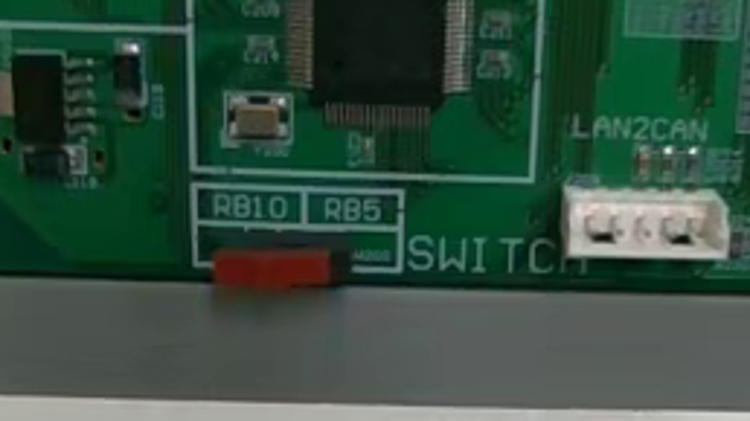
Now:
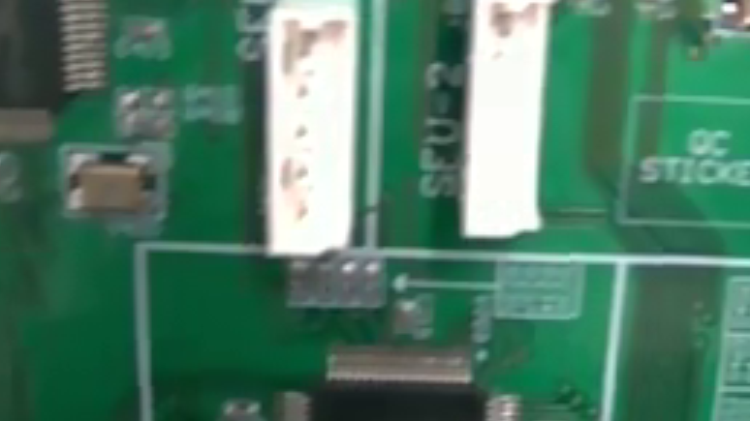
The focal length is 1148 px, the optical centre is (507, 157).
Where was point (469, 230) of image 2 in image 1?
out of view
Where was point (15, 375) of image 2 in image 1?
out of view
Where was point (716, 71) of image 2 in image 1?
out of view
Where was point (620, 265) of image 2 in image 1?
out of view
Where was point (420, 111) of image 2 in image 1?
out of view
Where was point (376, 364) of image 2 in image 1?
out of view
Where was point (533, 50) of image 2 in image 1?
out of view
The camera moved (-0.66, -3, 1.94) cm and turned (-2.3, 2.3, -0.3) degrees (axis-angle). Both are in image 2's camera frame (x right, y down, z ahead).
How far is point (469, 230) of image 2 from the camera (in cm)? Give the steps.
In image 1: out of view, so can't triangulate
Estimated depth ≈ 5.7 cm
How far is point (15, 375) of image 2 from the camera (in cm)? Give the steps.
In image 1: out of view, so can't triangulate
Estimated depth ≈ 6.3 cm
